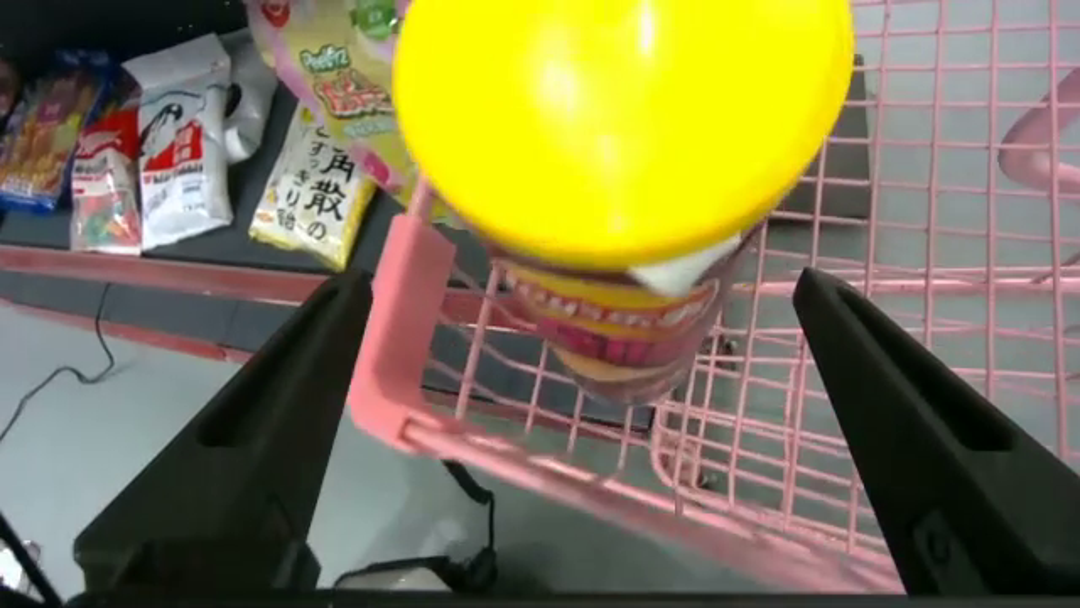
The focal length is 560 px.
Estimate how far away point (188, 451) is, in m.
0.075
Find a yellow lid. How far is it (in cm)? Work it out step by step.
Location: (616, 120)
Endpoints: (404, 134), (827, 134)
Apparent size = 827 - 404 = 423 px
Actual size ≈ 6.1 cm
Distance from the camera = focal length * actual size / apparent size = 560 * 6.1 / 423 = 8.1 cm
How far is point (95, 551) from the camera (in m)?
0.062
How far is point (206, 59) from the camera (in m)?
0.591
